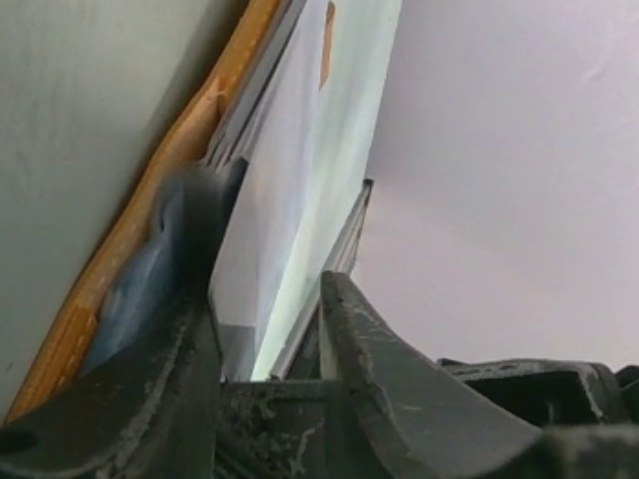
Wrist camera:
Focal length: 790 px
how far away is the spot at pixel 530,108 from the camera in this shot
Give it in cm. The camera is 67.5 cm from the spot at pixel 530,108.
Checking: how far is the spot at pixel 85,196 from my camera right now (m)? Approximately 0.089 m.
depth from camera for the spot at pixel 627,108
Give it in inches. I'd say 26.0 in.
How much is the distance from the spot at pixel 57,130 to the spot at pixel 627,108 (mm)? Estimated: 656 mm.
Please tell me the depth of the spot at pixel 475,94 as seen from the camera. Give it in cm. Roughly 68.0 cm.
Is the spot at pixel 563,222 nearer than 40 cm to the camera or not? no
